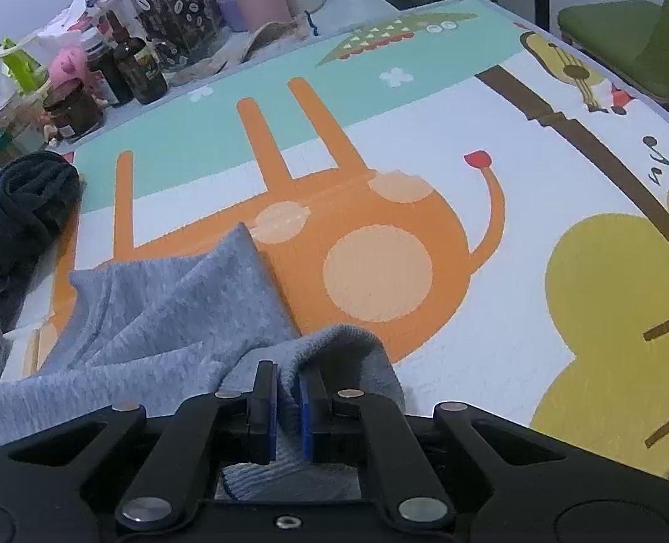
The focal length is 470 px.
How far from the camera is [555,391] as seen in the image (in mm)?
232

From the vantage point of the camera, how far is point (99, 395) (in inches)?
8.58

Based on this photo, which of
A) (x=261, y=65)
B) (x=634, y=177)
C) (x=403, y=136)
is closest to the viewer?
(x=634, y=177)

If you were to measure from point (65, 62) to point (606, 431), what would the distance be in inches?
28.84

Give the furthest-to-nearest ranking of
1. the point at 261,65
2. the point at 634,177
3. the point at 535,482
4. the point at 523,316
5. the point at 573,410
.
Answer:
the point at 261,65 > the point at 634,177 > the point at 523,316 > the point at 573,410 > the point at 535,482

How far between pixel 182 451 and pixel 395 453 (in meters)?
0.034

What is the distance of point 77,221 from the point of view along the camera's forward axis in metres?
0.438

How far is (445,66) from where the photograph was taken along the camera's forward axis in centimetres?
45.8

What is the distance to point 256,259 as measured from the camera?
292 mm

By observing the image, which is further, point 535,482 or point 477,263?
point 477,263

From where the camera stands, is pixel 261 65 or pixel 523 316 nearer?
pixel 523 316

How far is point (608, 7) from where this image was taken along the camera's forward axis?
106.9cm

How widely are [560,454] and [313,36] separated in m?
0.601

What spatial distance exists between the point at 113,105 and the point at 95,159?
0.495 feet

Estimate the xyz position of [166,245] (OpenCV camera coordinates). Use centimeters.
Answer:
(-14.2, -2.2, 38.2)

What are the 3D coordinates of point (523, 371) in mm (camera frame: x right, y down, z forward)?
(105, 55, 243)

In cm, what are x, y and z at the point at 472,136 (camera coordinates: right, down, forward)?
(11.8, -11.3, 37.7)

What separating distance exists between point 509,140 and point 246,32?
1.419 feet

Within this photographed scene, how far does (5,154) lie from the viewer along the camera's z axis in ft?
1.718

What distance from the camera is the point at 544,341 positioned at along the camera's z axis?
9.88 inches

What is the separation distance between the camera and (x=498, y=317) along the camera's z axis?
0.874 ft

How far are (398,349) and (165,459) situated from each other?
0.212 metres
